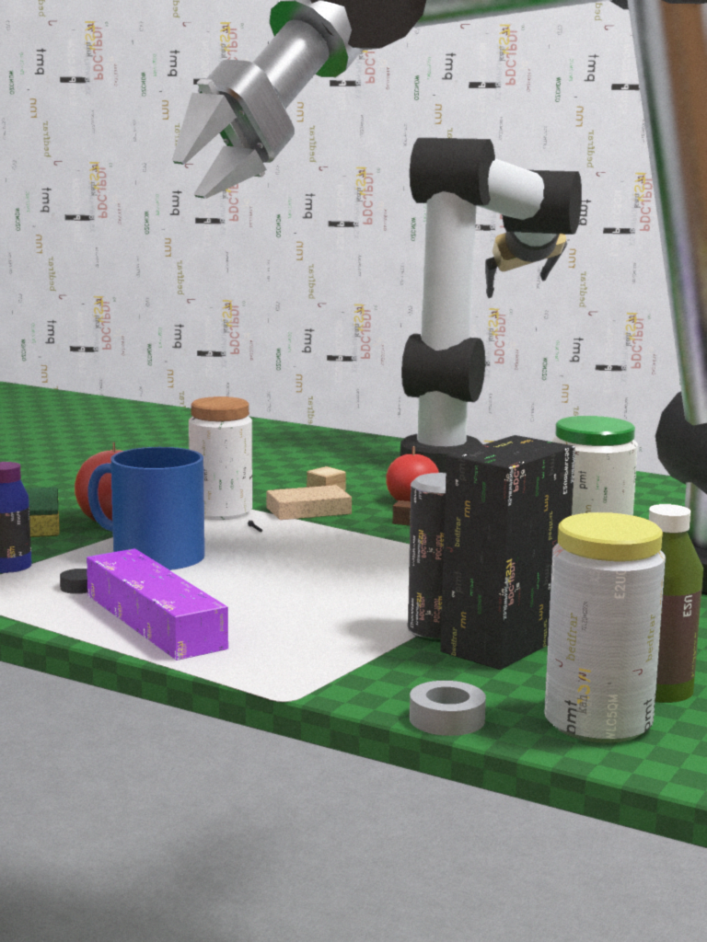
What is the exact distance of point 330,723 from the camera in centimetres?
105.6

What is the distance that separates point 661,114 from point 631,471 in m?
0.393

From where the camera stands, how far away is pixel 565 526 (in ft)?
3.291

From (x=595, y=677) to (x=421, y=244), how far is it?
2.878 meters

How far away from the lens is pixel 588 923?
248.8 cm

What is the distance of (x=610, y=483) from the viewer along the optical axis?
4.779 ft

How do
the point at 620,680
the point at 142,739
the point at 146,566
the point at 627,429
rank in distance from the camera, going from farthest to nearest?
the point at 142,739, the point at 627,429, the point at 146,566, the point at 620,680

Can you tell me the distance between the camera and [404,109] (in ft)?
12.122

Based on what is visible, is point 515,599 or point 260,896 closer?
point 515,599

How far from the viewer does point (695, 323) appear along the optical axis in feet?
4.185

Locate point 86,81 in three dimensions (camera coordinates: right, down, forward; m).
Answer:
(-0.703, -1.029, 3.779)

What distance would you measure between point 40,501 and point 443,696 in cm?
59.4

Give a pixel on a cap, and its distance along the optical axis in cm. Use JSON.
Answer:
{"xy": [74, 581], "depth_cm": 129.3}

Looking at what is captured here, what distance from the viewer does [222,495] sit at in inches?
59.72

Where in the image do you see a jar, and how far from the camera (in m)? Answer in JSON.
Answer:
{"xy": [224, 454], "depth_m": 1.506}

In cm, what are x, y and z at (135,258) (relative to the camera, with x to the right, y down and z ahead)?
(-59.0, -57.5, 388.1)

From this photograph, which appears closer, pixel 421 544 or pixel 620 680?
pixel 620 680

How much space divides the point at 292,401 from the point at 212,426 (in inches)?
95.71

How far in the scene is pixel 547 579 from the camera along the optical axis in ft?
3.838
